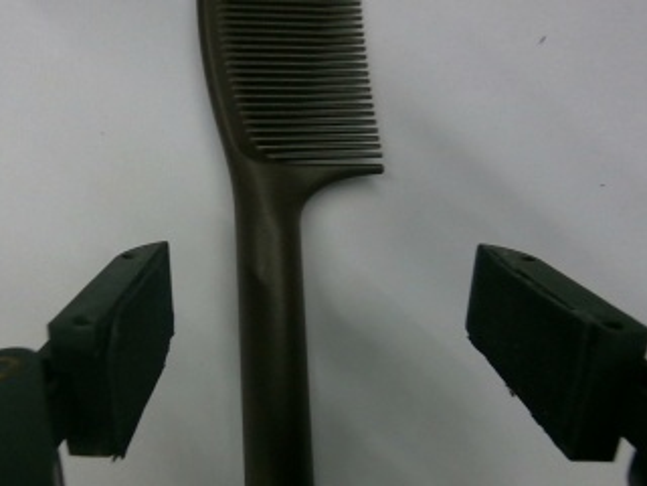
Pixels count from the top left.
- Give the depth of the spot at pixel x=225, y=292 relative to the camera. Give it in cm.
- Maybe 13 centimeters.
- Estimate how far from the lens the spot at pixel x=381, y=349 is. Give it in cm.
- Looks like 13 centimeters.
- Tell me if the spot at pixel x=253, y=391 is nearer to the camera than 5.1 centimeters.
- no
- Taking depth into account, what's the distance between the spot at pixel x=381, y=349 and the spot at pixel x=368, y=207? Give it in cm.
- About 4 centimeters.
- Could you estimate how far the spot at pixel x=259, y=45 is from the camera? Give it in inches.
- About 5 inches from the camera.
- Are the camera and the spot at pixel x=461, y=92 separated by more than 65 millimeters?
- yes
